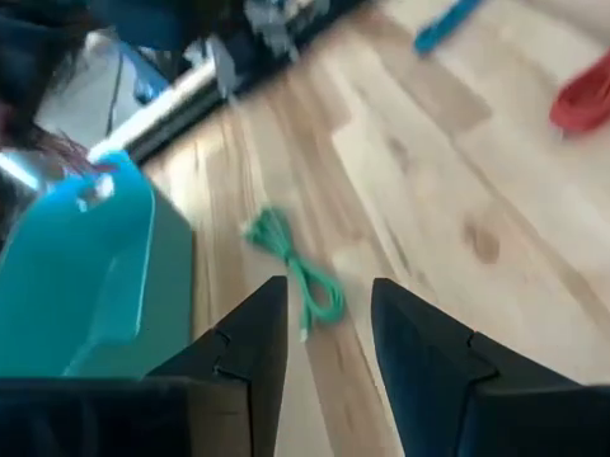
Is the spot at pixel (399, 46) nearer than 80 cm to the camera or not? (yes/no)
Yes
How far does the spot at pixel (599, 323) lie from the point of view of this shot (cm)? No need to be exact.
Approximately 23 cm
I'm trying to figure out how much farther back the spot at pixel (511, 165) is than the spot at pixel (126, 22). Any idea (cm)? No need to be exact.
Approximately 14 cm
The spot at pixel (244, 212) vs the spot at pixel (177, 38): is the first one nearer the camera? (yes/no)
No
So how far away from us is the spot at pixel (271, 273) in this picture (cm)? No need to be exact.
Approximately 39 cm
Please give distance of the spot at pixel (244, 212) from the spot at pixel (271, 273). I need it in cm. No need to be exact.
Approximately 10 cm
